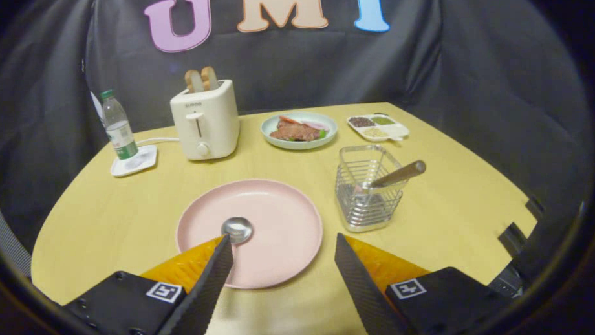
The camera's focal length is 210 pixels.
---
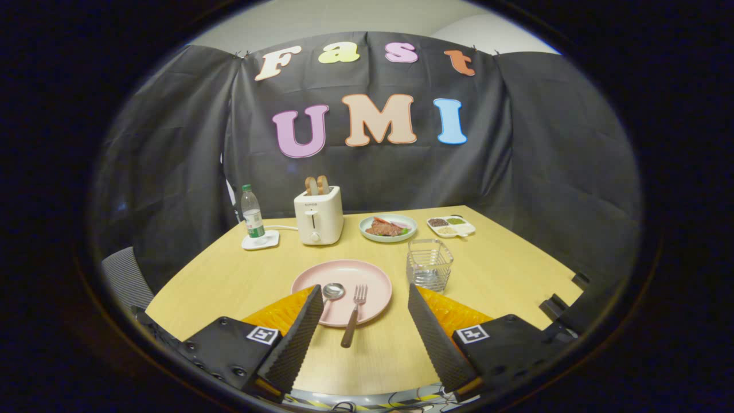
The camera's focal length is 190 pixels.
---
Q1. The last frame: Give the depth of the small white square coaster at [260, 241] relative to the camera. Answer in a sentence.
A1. I'd estimate 58.1 cm.

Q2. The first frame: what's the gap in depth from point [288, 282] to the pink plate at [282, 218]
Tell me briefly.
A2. 9.2 cm, approximately.

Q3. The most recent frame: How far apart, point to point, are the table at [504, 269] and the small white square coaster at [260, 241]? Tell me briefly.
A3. Close to 77.9 cm.

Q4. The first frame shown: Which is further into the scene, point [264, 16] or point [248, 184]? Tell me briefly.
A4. Point [264, 16].

